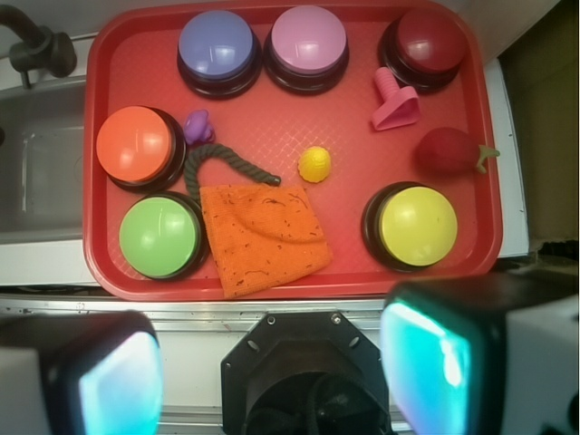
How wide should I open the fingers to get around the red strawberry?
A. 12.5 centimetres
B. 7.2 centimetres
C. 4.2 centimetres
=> C
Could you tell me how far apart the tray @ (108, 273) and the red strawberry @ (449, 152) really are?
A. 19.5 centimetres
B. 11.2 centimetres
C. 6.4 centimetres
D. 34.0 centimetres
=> D
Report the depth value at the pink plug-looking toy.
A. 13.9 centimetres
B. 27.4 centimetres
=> B
